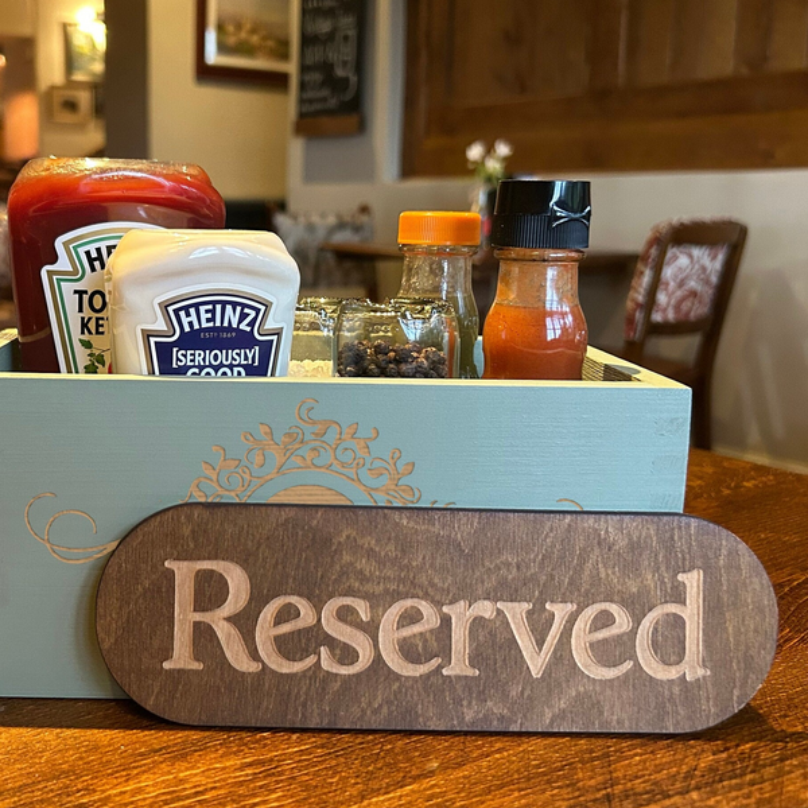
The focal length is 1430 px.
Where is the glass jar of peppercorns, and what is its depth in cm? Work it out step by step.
Position in the image: (397, 340)
Edges: (337, 340), (458, 340)
Size in pixels = 458 − 337 = 121 px
Real size ≈ 5.2 cm
Distance from the camera = focal length × real size ÷ size in pixels = 1430 × 5.2 ÷ 121 = 61.5 cm
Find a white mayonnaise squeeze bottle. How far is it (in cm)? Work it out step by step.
Position in the image: (201, 303)
Edges: (111, 303), (294, 303)
Size in pixels = 294 − 111 = 183 px
Real size ≈ 7.2 cm
Distance from the camera = focal length × real size ÷ size in pixels = 1430 × 7.2 ÷ 183 = 56.3 cm
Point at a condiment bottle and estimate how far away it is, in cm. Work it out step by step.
Position in the image: (84, 244)
Edges: (22, 357), (146, 160)
Size in pixels = √((146 − 22)² + (357 − 160)²) = 233 px
Real size ≈ 9.9 cm
Distance from the camera = focal length × real size ÷ size in pixels = 1430 × 9.9 ÷ 233 = 60.8 cm
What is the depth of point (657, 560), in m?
0.543
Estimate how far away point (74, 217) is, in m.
0.608
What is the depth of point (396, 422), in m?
0.542
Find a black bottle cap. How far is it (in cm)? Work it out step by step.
Position in the image: (542, 214)
Edges: (494, 216), (590, 212)
Size in pixels = √((590 − 494)² + (216 − 212)²) = 96 px
Real size ≈ 3.8 cm
Distance from the camera = focal length × real size ÷ size in pixels = 1430 × 3.8 ÷ 96 = 56.6 cm
